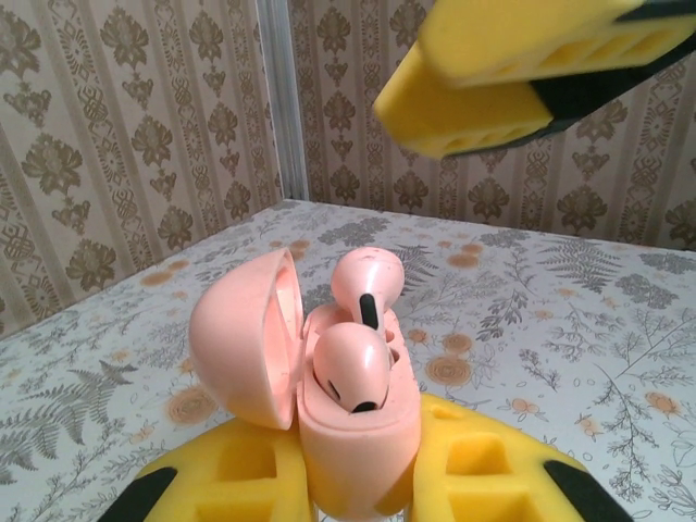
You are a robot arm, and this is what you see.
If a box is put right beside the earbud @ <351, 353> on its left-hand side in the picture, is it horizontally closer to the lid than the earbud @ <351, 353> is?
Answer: Yes.
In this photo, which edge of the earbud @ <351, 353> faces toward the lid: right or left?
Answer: Left.
